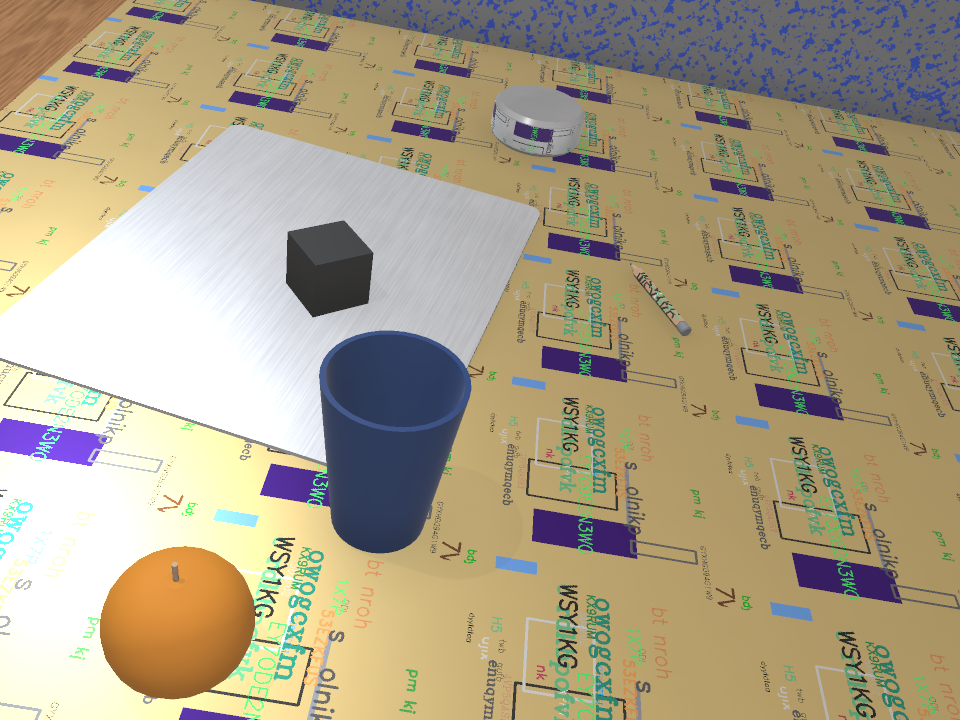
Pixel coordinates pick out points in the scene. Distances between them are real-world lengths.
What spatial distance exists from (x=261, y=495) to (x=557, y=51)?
71.7cm

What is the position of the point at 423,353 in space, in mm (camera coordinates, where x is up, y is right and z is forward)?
(3, -28, 475)

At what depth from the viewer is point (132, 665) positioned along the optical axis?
1.254ft

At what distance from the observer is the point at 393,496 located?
454 millimetres

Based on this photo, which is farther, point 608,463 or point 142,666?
point 608,463

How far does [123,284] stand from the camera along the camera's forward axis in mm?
626

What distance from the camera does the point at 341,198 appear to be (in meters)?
0.752

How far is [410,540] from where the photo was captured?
0.493 metres

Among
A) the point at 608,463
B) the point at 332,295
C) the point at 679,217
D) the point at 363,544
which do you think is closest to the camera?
the point at 363,544

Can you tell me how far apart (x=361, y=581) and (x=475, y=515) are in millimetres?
78

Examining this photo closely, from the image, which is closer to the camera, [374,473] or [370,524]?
[374,473]

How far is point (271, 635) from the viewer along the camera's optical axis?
1.464 ft

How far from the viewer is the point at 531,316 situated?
67.5cm

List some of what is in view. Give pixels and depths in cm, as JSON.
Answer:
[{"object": "cup", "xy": [383, 459], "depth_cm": 43.3}, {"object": "pencil", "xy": [661, 301], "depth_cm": 70.3}]

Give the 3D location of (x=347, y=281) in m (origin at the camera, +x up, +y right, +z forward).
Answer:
(0.052, -0.088, 0.628)

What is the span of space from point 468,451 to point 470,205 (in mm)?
281

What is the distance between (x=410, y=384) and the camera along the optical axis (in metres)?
0.486

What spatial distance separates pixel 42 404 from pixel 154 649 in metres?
0.217
